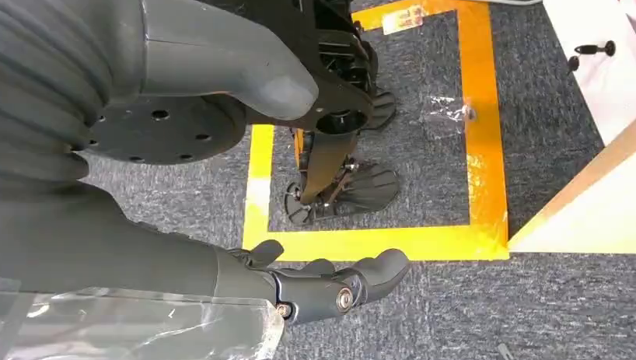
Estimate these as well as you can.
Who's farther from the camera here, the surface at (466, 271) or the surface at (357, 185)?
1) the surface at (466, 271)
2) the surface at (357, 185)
2
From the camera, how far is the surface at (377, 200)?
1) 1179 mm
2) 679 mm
2
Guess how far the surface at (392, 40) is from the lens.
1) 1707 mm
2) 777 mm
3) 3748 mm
2
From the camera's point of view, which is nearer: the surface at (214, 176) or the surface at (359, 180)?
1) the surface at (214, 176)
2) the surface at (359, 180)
2
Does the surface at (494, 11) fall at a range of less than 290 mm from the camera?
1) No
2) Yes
1
